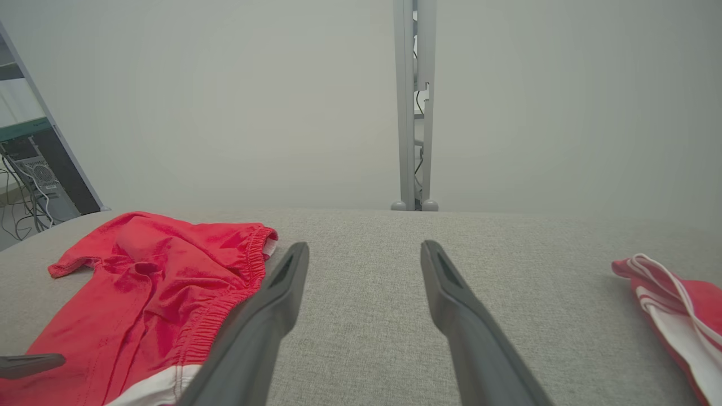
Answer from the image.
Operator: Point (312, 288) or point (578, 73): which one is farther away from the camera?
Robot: point (578, 73)
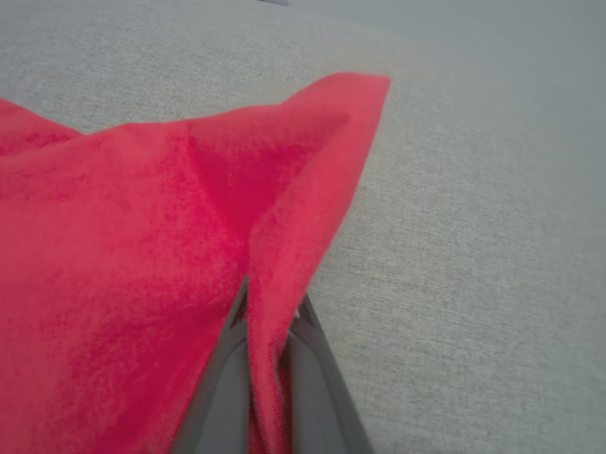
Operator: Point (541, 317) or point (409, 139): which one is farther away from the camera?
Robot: point (409, 139)
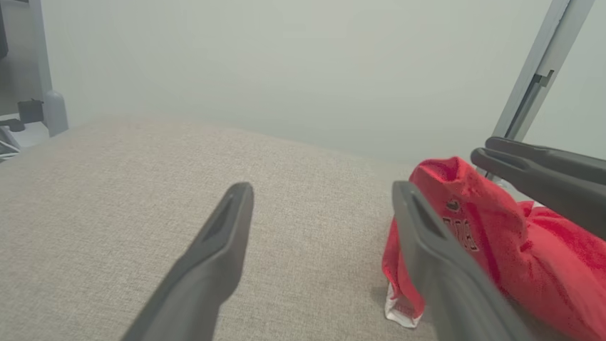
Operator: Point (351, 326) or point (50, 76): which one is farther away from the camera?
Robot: point (50, 76)
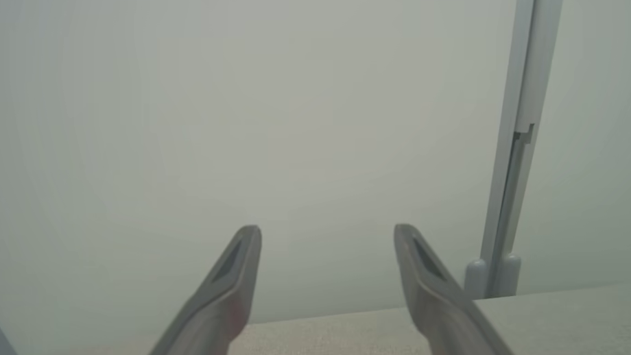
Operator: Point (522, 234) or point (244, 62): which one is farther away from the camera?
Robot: point (522, 234)
